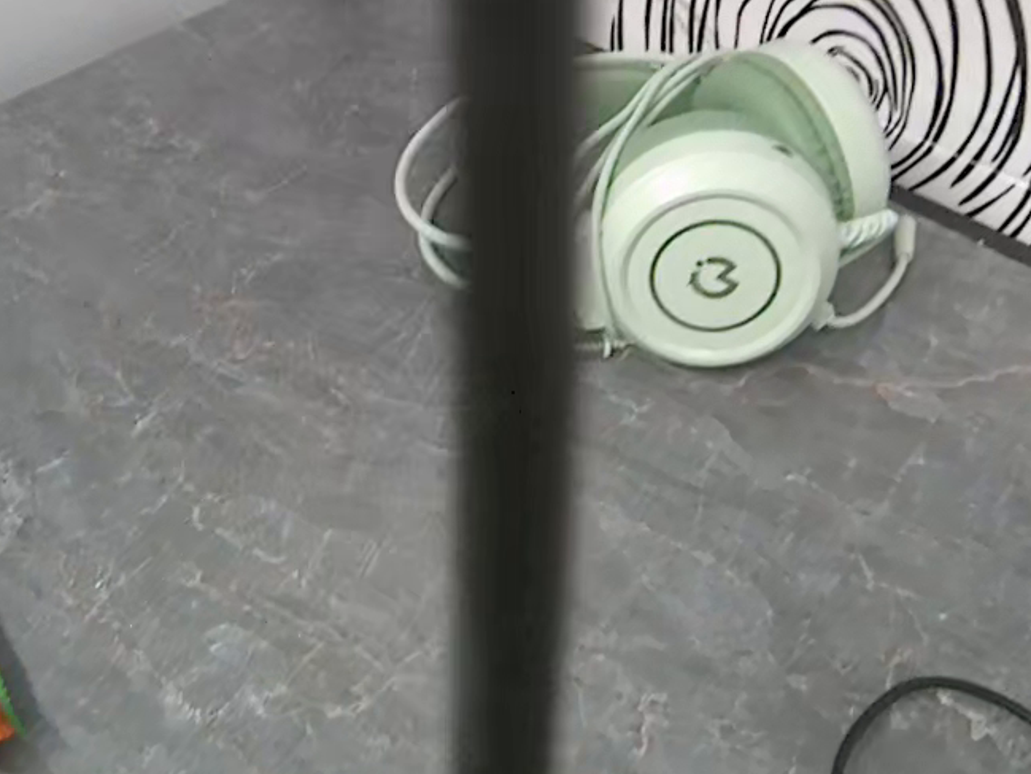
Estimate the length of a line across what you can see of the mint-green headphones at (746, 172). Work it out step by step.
True size ~ 13.1 cm
Edges: (746, 50), (746, 361)
Apparent size = 361 - 50 = 311 px
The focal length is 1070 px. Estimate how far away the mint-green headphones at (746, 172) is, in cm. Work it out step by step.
Depth = focal length * true size / apparent size = 1070 * 13.1 / 311 = 45.1 cm
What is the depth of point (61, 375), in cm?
49.8
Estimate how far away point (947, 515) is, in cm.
41.4
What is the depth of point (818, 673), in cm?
37.2
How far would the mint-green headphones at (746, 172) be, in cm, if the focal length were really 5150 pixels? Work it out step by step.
Depth = focal length * true size / apparent size = 5150 * 13.1 / 311 = 216.9 cm
